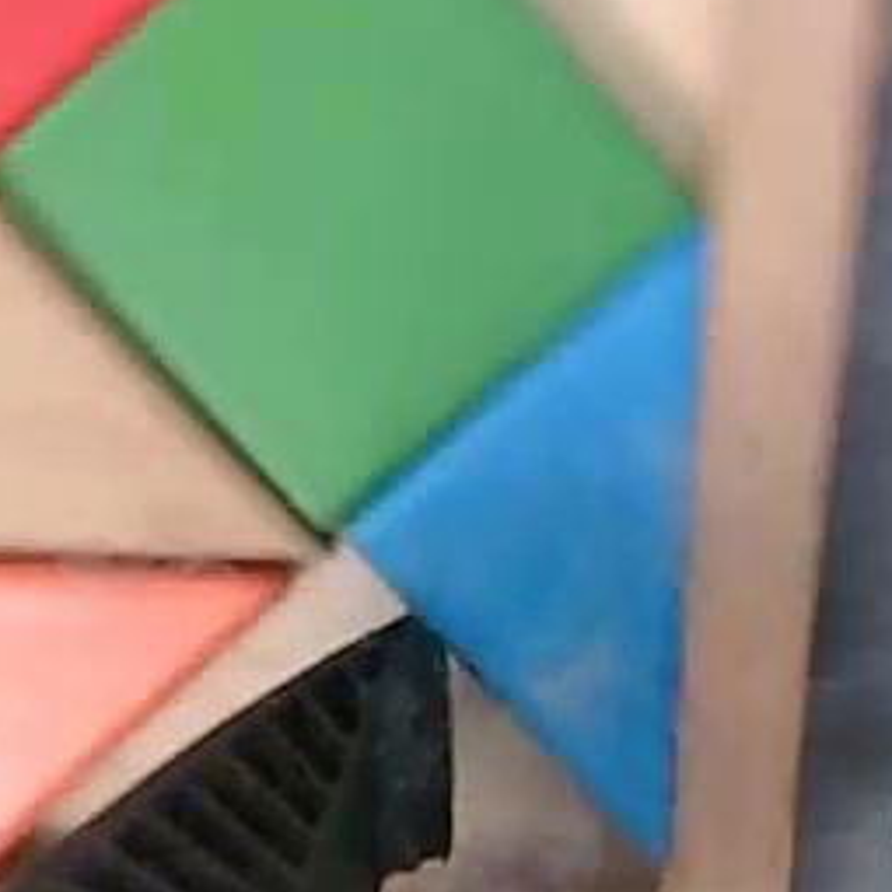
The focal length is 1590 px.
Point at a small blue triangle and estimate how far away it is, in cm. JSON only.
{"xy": [533, 533], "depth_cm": 13.1}
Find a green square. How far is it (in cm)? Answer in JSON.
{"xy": [341, 176], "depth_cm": 12.4}
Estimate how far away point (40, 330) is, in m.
0.13
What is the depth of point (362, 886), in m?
0.12
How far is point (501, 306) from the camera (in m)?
0.13
